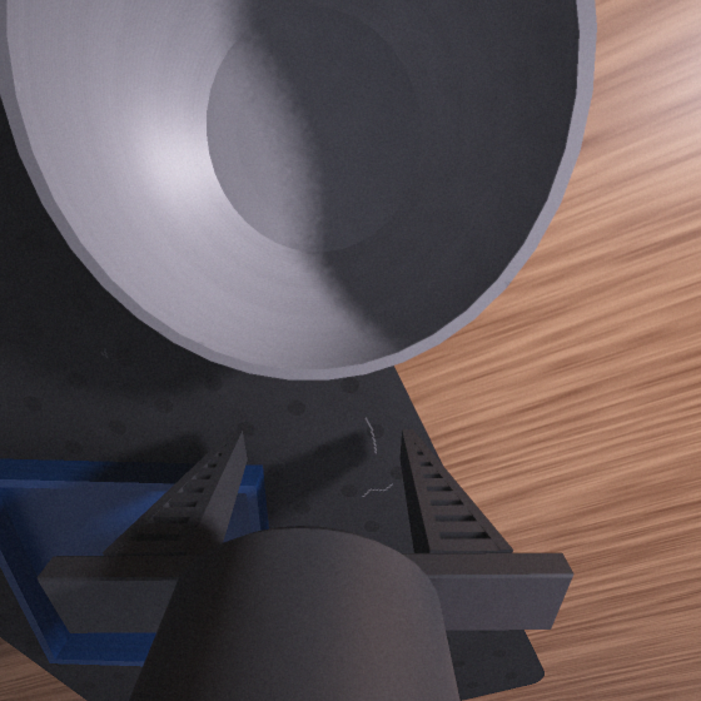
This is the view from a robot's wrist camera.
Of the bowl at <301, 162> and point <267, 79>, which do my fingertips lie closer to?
The bowl is nearest.

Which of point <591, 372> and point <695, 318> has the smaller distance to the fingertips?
It's point <591, 372>.

